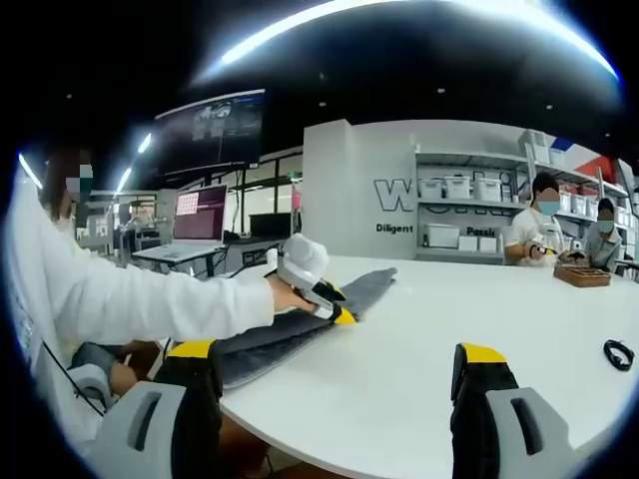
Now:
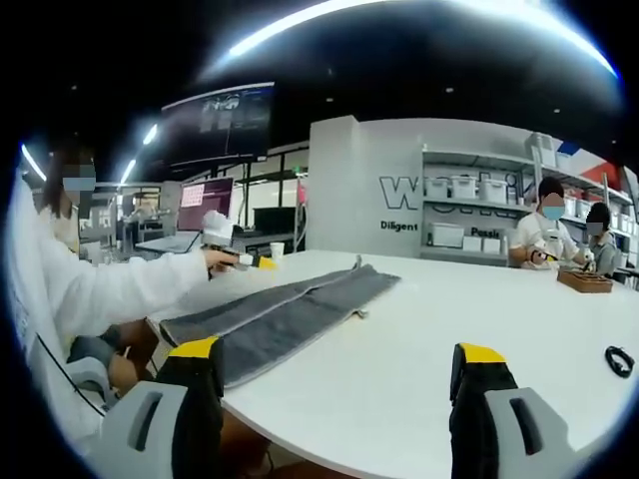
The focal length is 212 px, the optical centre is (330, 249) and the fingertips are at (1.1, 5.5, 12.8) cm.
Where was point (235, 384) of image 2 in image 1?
[235, 386]
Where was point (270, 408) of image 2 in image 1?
[268, 409]
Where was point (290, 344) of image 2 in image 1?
[287, 348]
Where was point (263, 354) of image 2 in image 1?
[261, 357]
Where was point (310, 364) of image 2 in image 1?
[307, 366]
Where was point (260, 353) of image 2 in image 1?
[258, 356]
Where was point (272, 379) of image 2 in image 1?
[271, 382]
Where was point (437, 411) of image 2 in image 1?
[434, 409]
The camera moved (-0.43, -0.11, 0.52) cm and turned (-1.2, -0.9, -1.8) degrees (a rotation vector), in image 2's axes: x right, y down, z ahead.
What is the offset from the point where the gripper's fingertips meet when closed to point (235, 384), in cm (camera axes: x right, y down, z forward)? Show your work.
In image 1: (235, 386)
Lens distortion: too large to triangulate
Depth ≈ 20.7 cm
Right of the camera ≈ -12.0 cm
Down from the camera ≈ 17.1 cm
Offset = (right, down, depth) - fingertips = (-12.0, 17.1, 20.7) - (1.1, 5.5, 12.8) = (-13.1, 11.6, 7.9) cm
Would the fingertips close on that exact spot? no
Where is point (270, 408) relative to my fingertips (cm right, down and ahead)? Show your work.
In image 1: (268, 409)
Lens distortion: too large to triangulate
Depth ≈ 18.3 cm
Right of the camera ≈ -6.9 cm
Down from the camera ≈ 18.2 cm
Offset = (right, down, depth) - fingertips = (-6.9, 18.2, 18.3) - (1.1, 5.5, 12.8) = (-8.0, 12.7, 5.5) cm
Would the fingertips close on that exact spot? no
